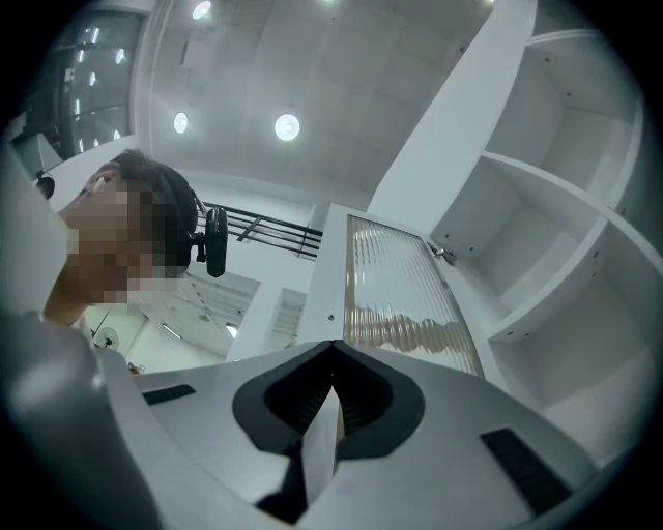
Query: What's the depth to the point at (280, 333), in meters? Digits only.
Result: 2.46
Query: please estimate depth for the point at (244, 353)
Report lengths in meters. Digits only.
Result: 0.90
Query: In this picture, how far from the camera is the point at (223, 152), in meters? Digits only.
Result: 3.43
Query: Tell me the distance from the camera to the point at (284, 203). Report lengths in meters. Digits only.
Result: 3.32
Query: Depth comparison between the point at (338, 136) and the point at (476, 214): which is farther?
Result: point at (338, 136)
